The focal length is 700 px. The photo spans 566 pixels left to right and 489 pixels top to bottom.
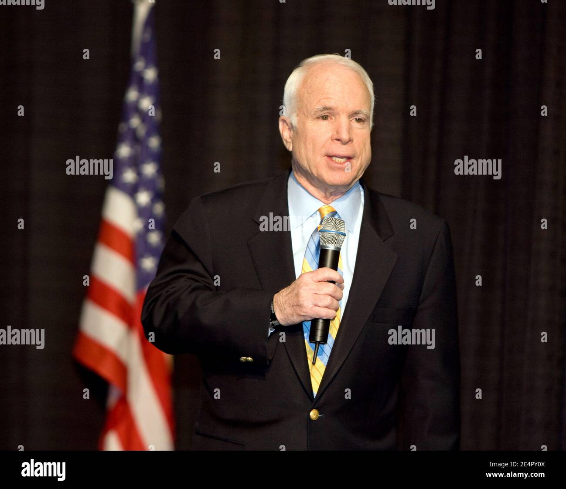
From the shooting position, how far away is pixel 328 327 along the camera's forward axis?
191 cm

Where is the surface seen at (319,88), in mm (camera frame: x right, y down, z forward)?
(121, -522, 2330)

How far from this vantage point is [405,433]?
242 cm

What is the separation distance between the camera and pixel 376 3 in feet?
11.2

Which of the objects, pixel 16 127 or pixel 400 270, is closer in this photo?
pixel 400 270

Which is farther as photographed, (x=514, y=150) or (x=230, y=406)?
(x=514, y=150)

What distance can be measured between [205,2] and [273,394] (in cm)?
213

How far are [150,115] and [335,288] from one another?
1856 millimetres

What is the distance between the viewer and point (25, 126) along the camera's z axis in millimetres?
3445

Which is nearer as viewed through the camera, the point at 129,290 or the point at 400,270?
the point at 400,270

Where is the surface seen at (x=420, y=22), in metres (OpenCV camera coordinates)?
(0.67, -1.09, 3.43)

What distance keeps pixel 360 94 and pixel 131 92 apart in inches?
57.5

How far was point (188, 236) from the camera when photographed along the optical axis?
228cm

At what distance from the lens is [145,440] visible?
3.36 metres

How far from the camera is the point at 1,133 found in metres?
3.45

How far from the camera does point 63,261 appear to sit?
3.46m

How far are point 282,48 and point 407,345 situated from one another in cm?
175

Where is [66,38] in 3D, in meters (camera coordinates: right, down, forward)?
(-1.07, -1.01, 3.43)

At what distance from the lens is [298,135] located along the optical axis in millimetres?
2385

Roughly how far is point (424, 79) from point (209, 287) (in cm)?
182

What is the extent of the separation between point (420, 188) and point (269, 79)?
3.01ft
